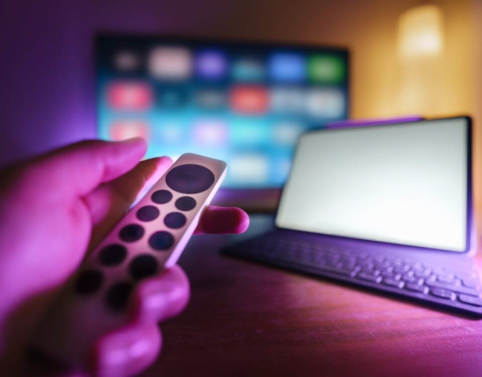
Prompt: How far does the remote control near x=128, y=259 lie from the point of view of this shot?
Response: 0.164 m

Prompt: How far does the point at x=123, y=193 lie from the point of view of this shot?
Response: 0.203 m

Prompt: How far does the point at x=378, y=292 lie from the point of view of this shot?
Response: 0.198 m

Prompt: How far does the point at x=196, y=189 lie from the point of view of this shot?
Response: 0.198 m

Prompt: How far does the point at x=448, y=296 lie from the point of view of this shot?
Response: 0.186 m

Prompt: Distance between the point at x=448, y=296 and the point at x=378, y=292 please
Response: 0.031 m

